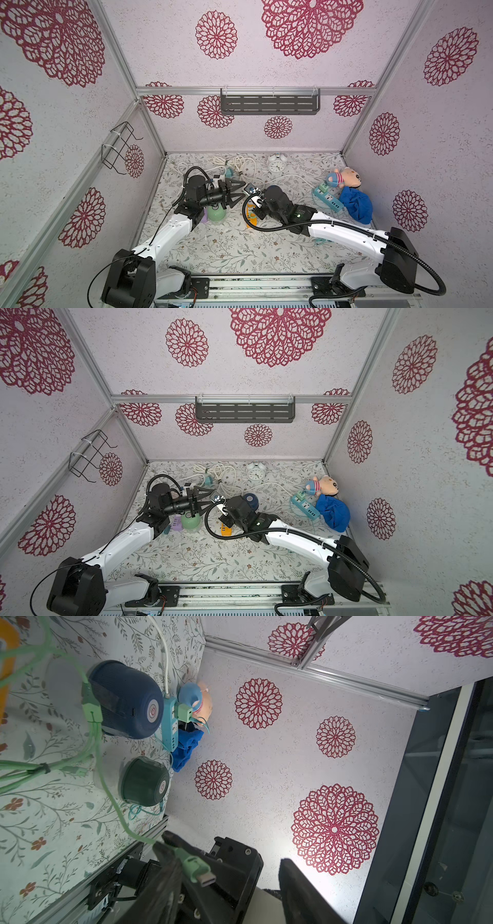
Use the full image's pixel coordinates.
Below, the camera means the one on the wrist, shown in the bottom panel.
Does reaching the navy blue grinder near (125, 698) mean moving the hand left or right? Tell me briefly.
Compared with the jaws, the navy blue grinder near (125, 698) is off to the left.
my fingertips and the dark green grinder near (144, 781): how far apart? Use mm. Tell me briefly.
The separation between the fingertips and the dark green grinder near (144, 781) measures 261 millimetres.
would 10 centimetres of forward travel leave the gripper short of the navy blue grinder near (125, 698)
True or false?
true
